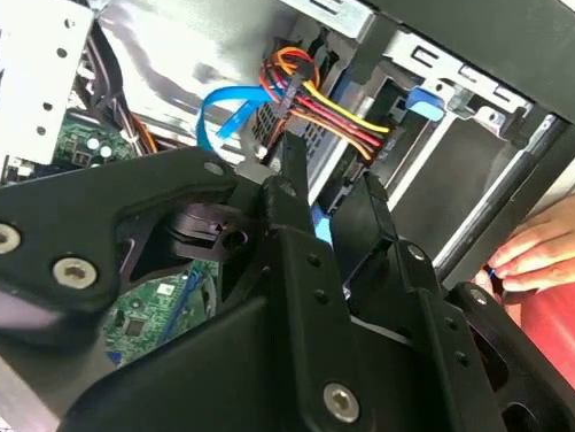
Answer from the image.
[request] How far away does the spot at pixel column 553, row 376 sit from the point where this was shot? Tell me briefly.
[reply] The spot at pixel column 553, row 376 appears at a camera distance of 0.101 metres.
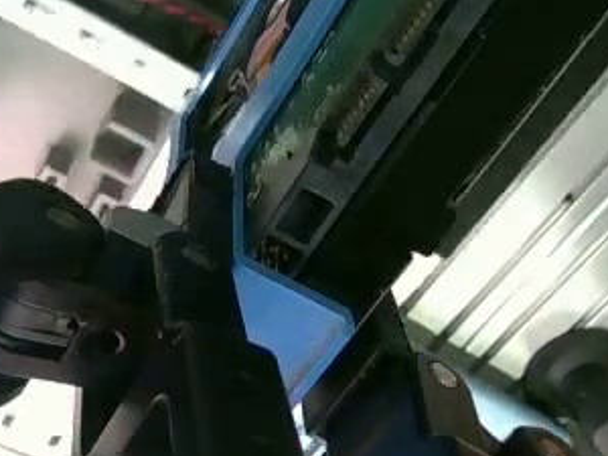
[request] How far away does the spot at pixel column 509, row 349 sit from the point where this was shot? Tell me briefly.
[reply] The spot at pixel column 509, row 349 appears at a camera distance of 0.609 metres.
